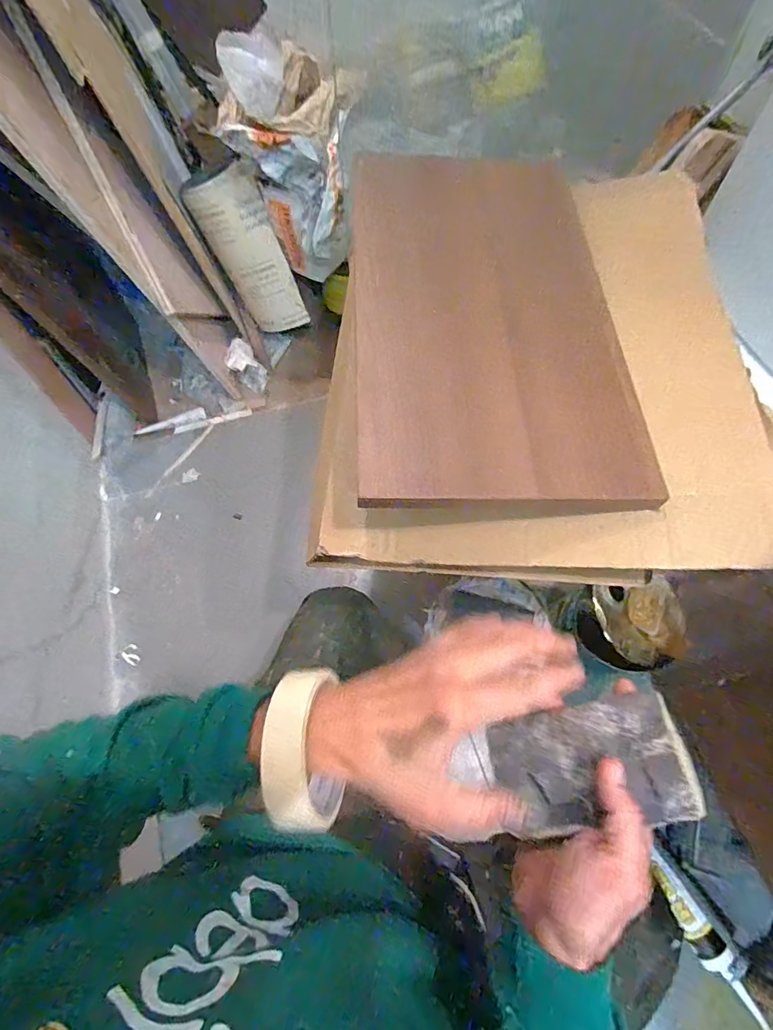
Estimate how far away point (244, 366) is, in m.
1.08
